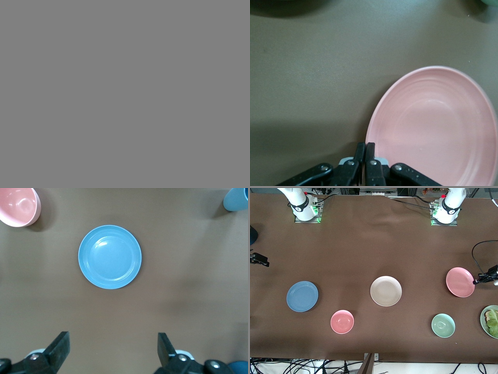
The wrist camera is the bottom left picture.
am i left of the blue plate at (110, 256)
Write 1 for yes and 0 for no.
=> 0
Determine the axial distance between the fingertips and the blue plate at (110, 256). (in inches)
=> 13.2 inches
